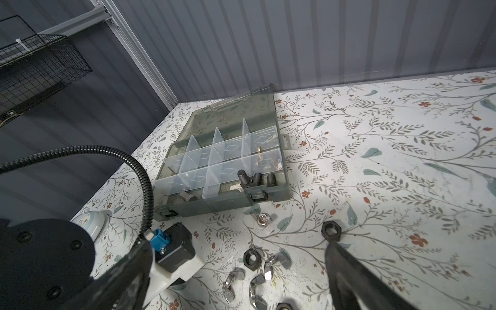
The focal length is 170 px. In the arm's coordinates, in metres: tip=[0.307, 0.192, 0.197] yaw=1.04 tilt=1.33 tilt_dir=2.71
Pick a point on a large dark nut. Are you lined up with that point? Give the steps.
Large dark nut: pixel (252, 266)
Going straight down, the gripper lands: below the image
Gap right in the image ≈ -0.048 m
Gap up in the image ≈ 0.046 m
Image right, in the arm's axes = (cos(yaw), sin(yaw)) = (cos(1.04), sin(1.04)) = (0.506, 0.862)
Image up, in the arm's axes = (-sin(yaw), cos(yaw)) = (-0.862, 0.506)
Move = gap right × image right + gap up × image up = -0.048 × (0.506, 0.862) + 0.046 × (-0.862, 0.506) = (-0.064, -0.018) m
Goal = tip + move = (0.307, 0.192) + (-0.064, -0.018) = (0.243, 0.174) m
Length of the move = √((-0.064)² + (-0.018)²) = 0.066 m
Lined up (within 0.02 m)? 0.066 ≥ 0.02, so no
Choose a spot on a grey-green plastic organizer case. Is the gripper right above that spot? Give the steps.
Grey-green plastic organizer case: pixel (226, 145)
Going straight down, the gripper lands: below the image
Gap right in the image ≈ -0.082 m
Gap up in the image ≈ 0.254 m
Image right, in the arm's axes = (cos(yaw), sin(yaw)) = (cos(1.04), sin(1.04)) = (0.506, 0.862)
Image up, in the arm's axes = (-sin(yaw), cos(yaw)) = (-0.862, 0.506)
Move = gap right × image right + gap up × image up = -0.082 × (0.506, 0.862) + 0.254 × (-0.862, 0.506) = (-0.260, 0.058) m
Goal = tip + move = (0.307, 0.192) + (-0.260, 0.058) = (0.047, 0.250) m
Length of the move = √((-0.260)² + 0.058²) = 0.266 m
Lined up (within 0.02 m)? 0.266 ≥ 0.02, so no
